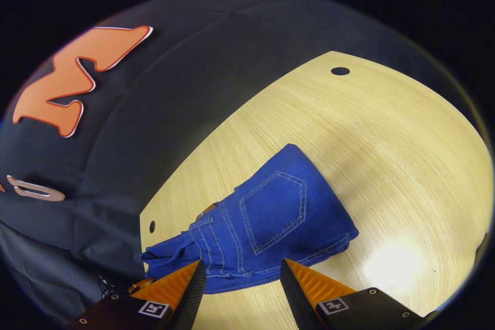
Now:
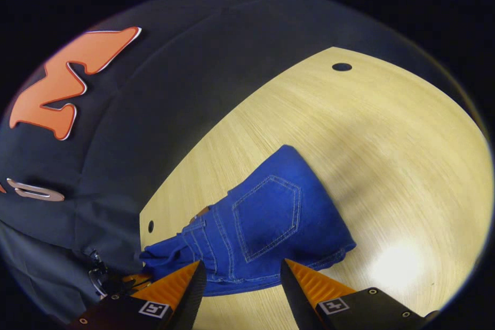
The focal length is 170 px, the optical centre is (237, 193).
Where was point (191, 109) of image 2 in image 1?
[196, 110]
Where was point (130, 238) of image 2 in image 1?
[131, 239]
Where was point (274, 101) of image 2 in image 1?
[276, 104]
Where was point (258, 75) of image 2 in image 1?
[261, 79]
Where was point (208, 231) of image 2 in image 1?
[215, 227]
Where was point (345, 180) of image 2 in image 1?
[346, 176]
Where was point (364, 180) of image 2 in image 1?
[364, 176]
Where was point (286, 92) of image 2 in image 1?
[287, 95]
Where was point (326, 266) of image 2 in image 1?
[329, 256]
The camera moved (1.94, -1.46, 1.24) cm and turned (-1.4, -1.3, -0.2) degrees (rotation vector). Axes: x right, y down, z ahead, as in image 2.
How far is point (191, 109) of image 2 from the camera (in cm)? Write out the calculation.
Same point in image 1: (196, 110)
Lens distortion: too large to triangulate
Estimated depth ≈ 39.4 cm
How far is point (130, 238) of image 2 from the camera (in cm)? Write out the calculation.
Same point in image 1: (131, 239)
Lens distortion: too large to triangulate
Estimated depth ≈ 76.2 cm
